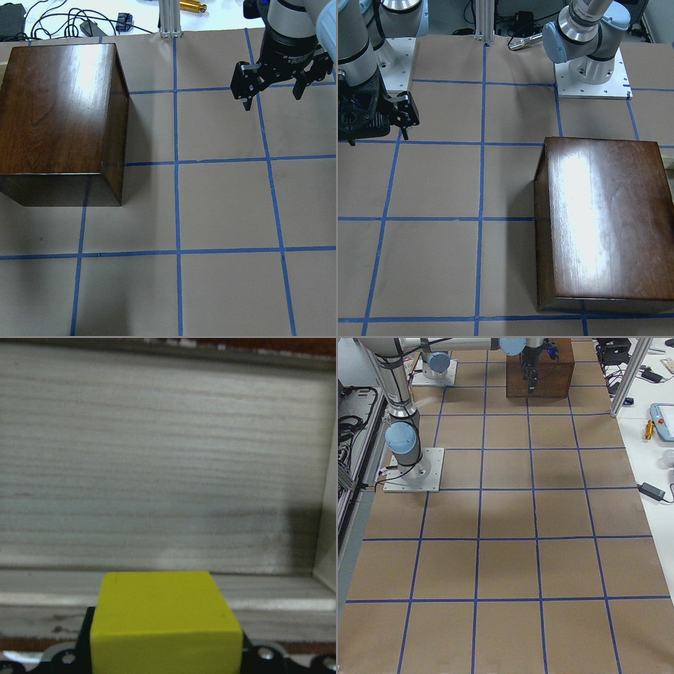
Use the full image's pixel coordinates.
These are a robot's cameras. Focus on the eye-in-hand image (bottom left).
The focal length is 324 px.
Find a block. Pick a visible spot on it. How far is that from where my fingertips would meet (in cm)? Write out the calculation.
Where the fingertips would meet: at (156, 623), depth: about 16.0 cm
Block: at (164, 621), depth: about 11.7 cm
Forward = object depth - fingertip depth = 11.7 - 16.0 = -4.3 cm
Right of the fingertips: about 0.0 cm
Down from the fingertips: about -1.6 cm
Straight-line distance = sqrt(forward^2 + right^2 + down^2) = sqrt((-4.3)^2 + 0.0^2 + (-1.6)^2) = 4.6 cm
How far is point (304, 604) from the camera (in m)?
0.223
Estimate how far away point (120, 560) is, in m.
0.240
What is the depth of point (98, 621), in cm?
11.9
